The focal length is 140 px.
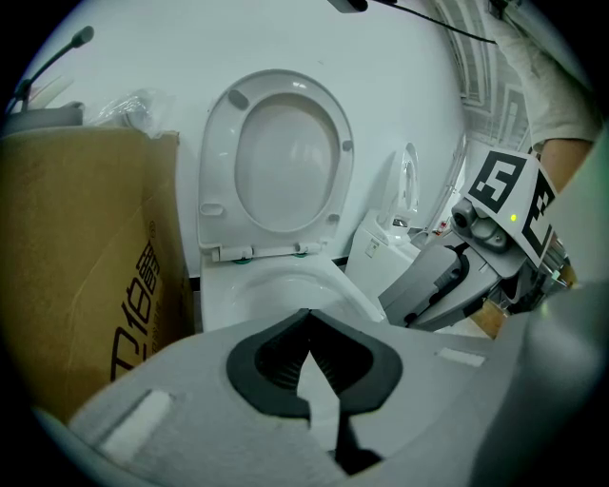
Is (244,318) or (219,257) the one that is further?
(244,318)

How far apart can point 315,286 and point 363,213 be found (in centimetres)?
66.7

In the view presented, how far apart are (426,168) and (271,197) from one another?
1653 mm

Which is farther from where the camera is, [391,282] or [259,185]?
[391,282]

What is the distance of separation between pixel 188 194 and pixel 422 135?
155.7 centimetres

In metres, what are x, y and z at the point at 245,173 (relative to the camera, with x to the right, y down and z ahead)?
(-0.115, -0.129, 0.247)

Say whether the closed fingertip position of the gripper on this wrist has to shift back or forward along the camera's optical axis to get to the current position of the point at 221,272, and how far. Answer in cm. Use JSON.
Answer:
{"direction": "forward", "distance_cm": 16.9}

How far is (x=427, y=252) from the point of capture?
0.435ft

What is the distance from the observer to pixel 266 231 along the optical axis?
0.313m

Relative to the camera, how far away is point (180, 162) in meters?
0.321

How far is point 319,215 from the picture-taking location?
362 millimetres

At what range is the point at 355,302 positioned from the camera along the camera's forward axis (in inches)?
12.94

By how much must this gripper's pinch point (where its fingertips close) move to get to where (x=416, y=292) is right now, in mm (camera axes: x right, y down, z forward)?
(101, -2, 7)

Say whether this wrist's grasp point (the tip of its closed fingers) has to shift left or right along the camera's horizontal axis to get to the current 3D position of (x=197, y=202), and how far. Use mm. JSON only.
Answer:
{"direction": "left", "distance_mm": 193}

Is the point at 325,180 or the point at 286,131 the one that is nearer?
the point at 286,131

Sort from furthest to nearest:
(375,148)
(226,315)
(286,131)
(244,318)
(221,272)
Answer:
(375,148), (244,318), (221,272), (286,131), (226,315)

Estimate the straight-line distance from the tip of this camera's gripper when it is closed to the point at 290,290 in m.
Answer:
0.324

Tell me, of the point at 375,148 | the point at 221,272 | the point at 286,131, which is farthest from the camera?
the point at 375,148

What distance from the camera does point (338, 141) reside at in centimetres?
30.4

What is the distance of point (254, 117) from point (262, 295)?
411 mm

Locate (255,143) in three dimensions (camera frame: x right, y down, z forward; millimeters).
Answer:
(-94, -184, 231)

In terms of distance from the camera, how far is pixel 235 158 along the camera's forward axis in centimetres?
21.3

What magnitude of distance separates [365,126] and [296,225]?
635 mm

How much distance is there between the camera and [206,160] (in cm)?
19.1

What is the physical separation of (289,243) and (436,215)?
10.208 ft

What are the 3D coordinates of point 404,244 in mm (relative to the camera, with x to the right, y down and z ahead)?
(667, 27, 853)

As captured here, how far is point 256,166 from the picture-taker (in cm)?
25.4
